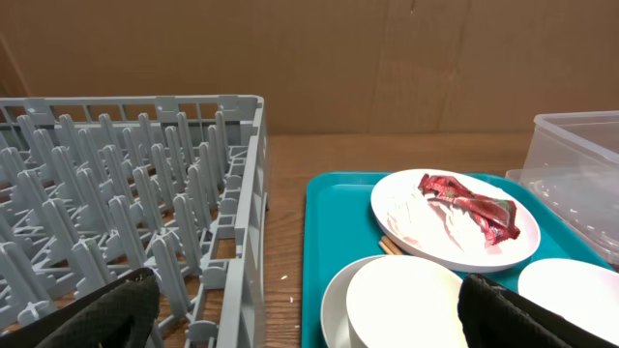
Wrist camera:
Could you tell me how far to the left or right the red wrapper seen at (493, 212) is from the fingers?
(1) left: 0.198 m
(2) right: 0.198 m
(2)
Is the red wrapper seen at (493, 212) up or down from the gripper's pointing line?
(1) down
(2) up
(1)
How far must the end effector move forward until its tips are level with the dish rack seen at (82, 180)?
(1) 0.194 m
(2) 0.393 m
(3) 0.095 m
(1)
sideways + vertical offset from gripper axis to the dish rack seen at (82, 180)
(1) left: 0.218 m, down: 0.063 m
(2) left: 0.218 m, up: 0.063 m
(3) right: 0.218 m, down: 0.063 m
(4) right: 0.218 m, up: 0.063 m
(1)
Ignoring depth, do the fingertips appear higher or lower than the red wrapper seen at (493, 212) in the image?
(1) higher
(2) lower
(2)
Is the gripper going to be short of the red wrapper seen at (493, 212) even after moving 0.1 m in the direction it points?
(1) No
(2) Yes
(2)
